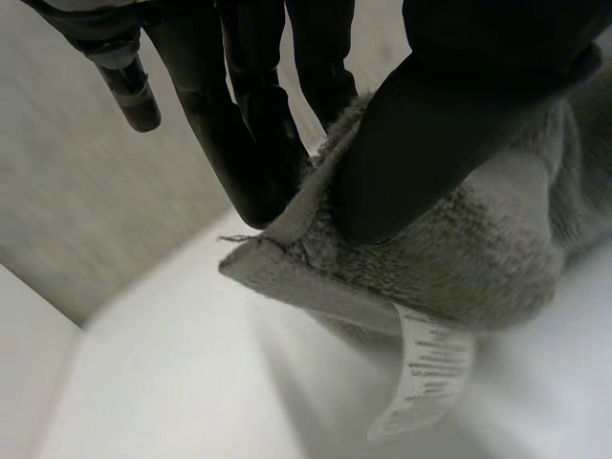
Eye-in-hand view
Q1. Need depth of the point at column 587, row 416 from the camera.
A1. 180 mm

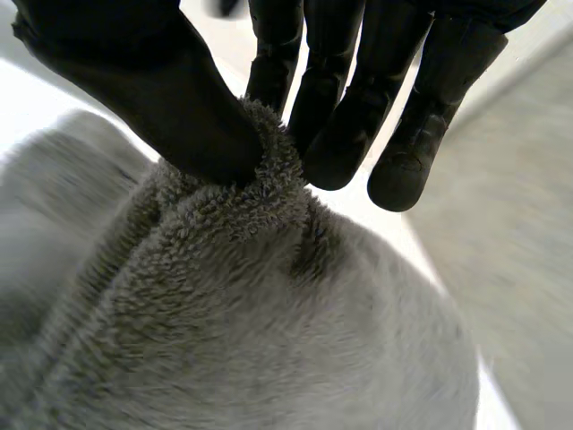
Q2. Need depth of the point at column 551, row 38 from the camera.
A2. 690 mm

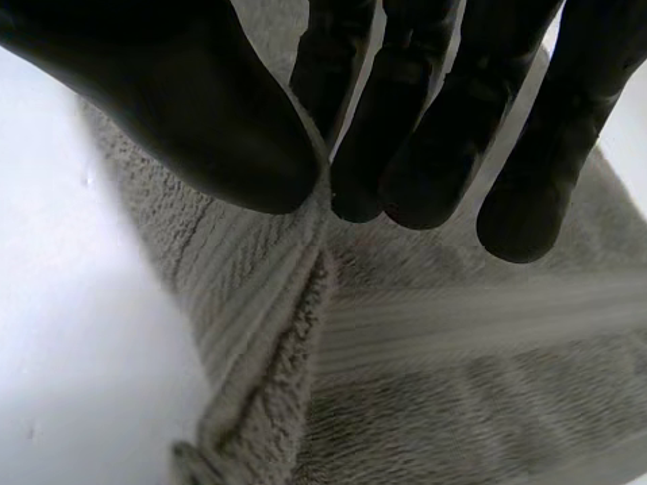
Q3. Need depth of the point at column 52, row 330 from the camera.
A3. 189 mm

